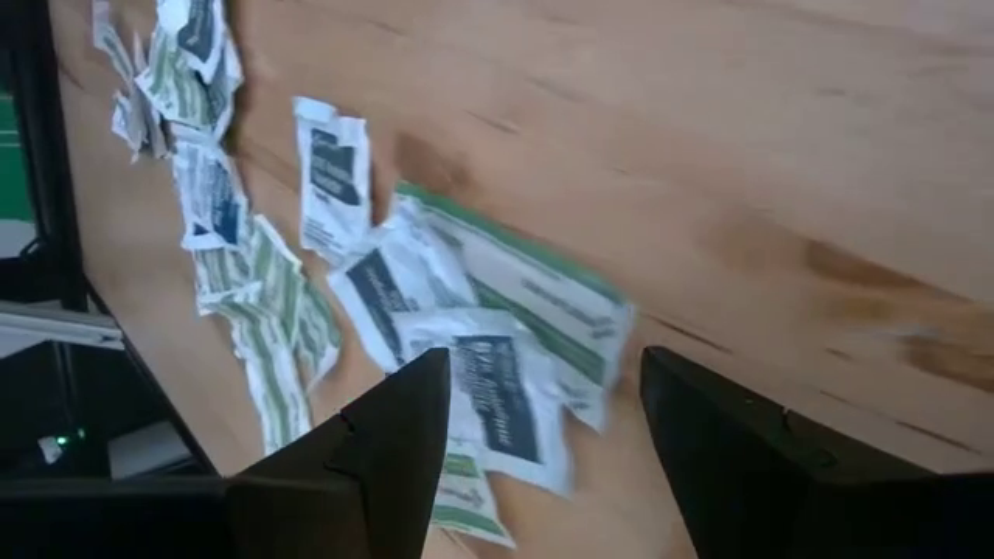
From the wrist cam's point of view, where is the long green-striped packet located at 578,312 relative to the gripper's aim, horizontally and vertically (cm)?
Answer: right 0.6 cm, then up 0.7 cm
